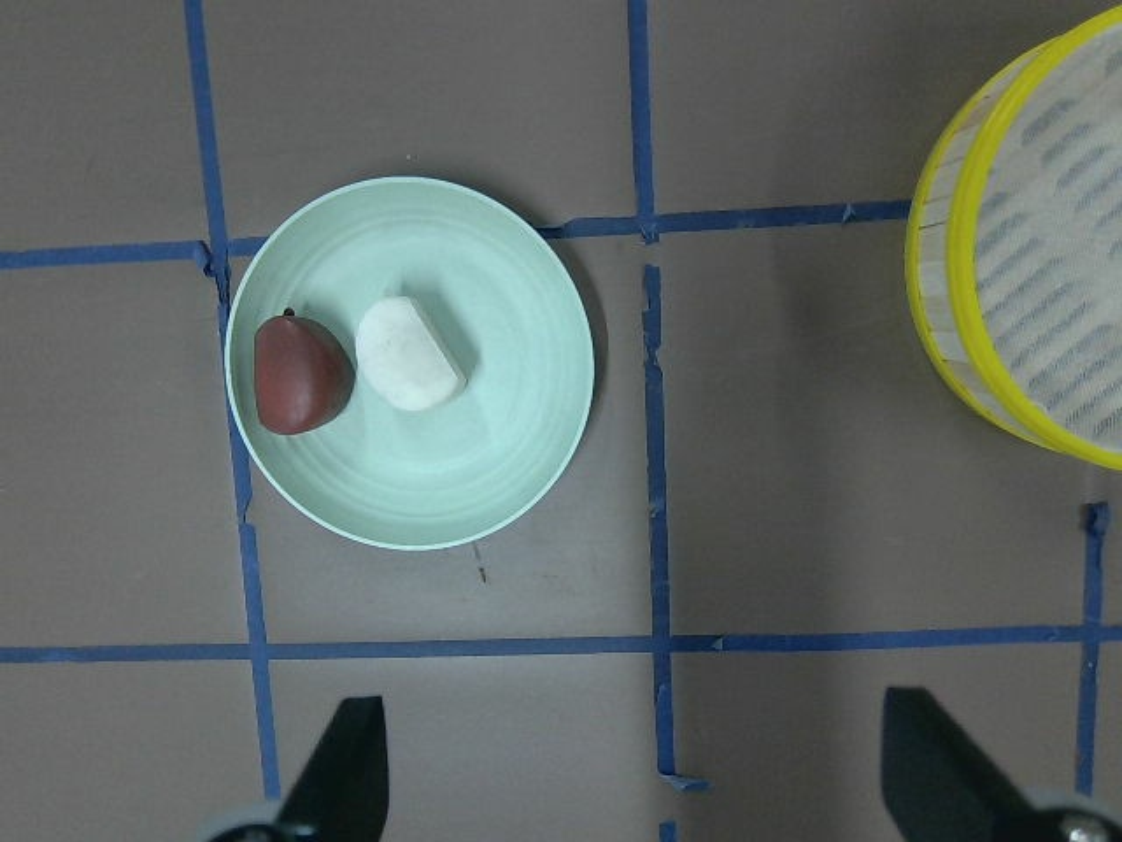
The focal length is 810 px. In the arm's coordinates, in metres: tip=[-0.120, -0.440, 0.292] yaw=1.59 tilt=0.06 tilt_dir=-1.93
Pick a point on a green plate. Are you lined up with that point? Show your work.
Green plate: at (439, 478)
Going straight down, the gripper lands at: (621, 475)
Error right in the image ~ -0.104 m
Error up in the image ~ 0.001 m
Image right, in the arm's axes = (cos(yaw), sin(yaw)) = (cos(1.59), sin(1.59)) = (-0.019, 1.000)
Image up, in the arm's axes = (-sin(yaw), cos(yaw)) = (-1.000, -0.019)
Move = error right * image right + error up * image up = -0.104 * (-0.019, 1.000) + 0.001 * (-1.000, -0.019) = (0.001, -0.104) m
New position = tip + move = (-0.120, -0.440) + (0.001, -0.104) = (-0.119, -0.544) m
Distance to move = sqrt(0.001**2 + (-0.104)**2) = 0.104 m
Lined up (within 0.02 m)? 0.104 >= 0.02, so no
